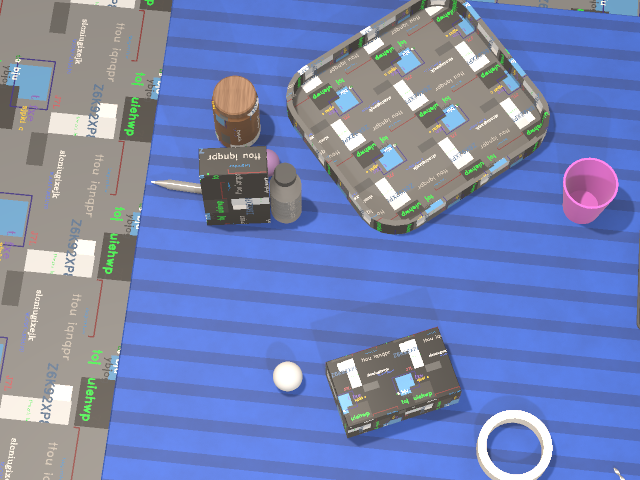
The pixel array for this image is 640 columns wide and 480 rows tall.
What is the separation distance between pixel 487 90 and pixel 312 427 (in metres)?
0.556

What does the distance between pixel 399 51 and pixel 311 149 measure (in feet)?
0.662

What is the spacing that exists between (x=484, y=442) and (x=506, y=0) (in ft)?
4.439

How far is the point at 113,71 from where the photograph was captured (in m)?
3.336

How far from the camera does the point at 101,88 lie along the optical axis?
3.323m

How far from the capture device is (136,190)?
325.0 centimetres

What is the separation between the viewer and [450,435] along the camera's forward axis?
7.539 feet

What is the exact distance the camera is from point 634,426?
2303 millimetres

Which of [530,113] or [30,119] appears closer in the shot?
[530,113]

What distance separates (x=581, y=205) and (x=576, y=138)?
163 mm

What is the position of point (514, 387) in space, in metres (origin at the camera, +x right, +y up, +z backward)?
(0.263, -0.199, -2.321)

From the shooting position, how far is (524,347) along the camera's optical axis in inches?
92.16

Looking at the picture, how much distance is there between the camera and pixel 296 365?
2.299 m

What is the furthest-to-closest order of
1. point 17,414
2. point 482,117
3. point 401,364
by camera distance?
point 17,414 > point 482,117 > point 401,364

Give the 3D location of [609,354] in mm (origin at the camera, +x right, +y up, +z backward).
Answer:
(394, -156, -2338)

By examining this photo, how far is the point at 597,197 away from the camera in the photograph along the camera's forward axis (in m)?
2.407

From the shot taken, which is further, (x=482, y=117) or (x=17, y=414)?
(x=17, y=414)

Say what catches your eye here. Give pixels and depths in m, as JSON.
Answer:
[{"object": "bottle", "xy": [285, 194], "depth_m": 2.309}, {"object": "ball", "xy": [287, 376], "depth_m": 2.285}]
